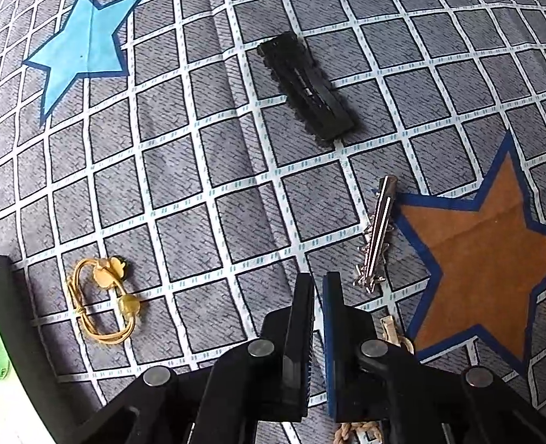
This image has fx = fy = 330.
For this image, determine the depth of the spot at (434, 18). 205 millimeters
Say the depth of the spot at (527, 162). 187 millimeters
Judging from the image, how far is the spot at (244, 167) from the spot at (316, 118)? 55 millimeters
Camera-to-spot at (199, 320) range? 204 millimeters
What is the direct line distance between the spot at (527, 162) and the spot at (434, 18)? 134 millimeters
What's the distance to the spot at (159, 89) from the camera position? 223 millimeters
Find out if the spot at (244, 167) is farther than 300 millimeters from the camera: no
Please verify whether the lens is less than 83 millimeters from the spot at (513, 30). no
